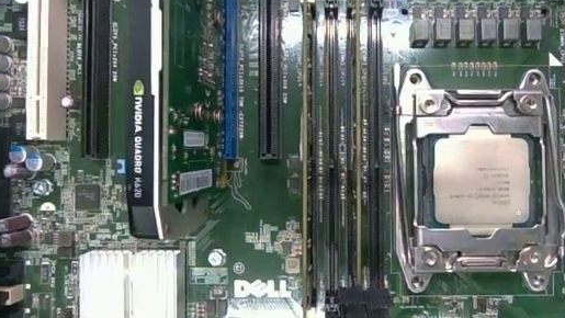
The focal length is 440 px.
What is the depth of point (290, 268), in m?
0.202
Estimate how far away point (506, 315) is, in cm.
20.0
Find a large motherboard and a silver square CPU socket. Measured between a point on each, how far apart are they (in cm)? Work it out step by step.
Large motherboard: pixel (240, 246), depth ≈ 20.2 cm
Silver square CPU socket: pixel (481, 180), depth ≈ 19.5 cm
Offset in the image plane ≈ 11.4 cm
Depth offset = 20.2 − 19.5 = 0.7 cm
Total distance = √(offset in the image plane² + depth offset²) = √(11.4² + 0.7²) = 11.4 cm
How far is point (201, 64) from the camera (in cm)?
16.2
